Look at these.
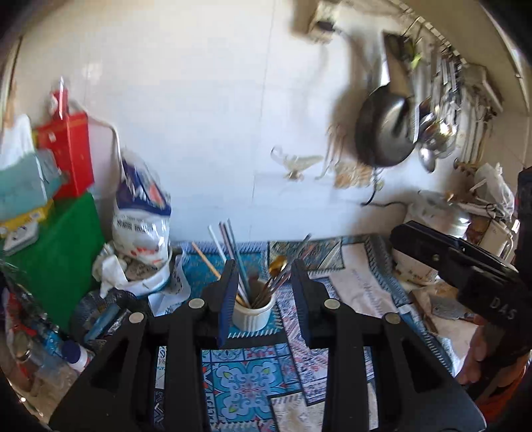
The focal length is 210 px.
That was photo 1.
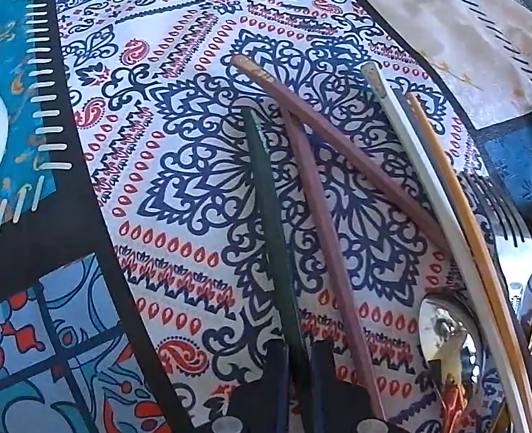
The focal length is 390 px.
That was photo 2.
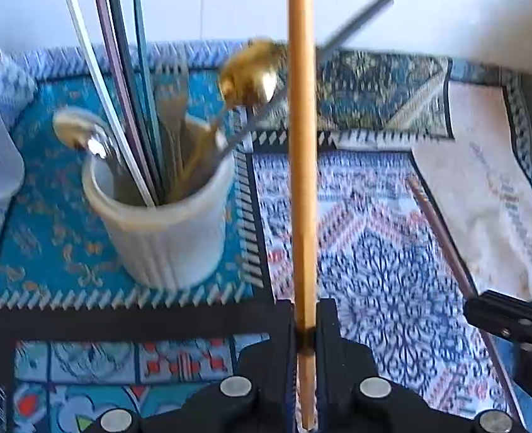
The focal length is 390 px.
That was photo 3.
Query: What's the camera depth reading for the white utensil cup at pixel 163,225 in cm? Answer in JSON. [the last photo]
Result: {"result_cm": 19.9}
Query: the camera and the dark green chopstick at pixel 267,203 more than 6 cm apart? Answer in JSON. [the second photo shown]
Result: {"result": true}
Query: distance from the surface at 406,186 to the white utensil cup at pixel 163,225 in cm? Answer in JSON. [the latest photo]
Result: {"result_cm": 25.0}
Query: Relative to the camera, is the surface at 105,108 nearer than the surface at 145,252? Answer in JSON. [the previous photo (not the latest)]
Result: {"result": false}
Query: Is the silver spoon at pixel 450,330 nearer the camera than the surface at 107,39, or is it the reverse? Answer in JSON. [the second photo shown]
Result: {"result": "silver spoon at pixel 450,330"}
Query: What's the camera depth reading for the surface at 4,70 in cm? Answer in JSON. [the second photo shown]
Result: {"result_cm": 16.0}
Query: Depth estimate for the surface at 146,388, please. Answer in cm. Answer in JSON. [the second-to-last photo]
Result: {"result_cm": 11.4}
